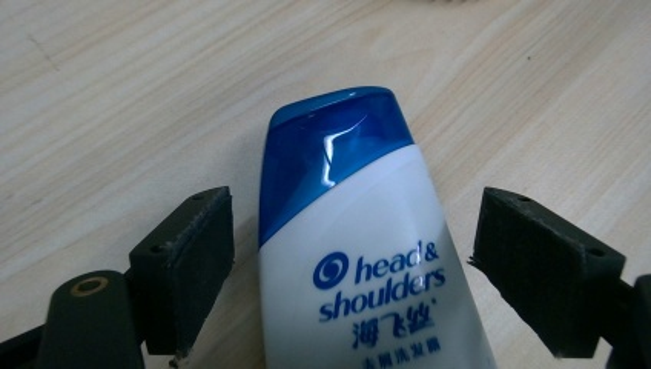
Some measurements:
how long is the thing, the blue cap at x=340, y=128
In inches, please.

~1.8 inches.

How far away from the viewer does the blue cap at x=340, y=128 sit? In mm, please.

~90 millimeters.

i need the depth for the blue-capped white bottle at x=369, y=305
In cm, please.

~7.9 centimeters.

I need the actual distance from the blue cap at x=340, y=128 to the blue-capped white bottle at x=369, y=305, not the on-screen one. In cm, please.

~4.6 centimeters.

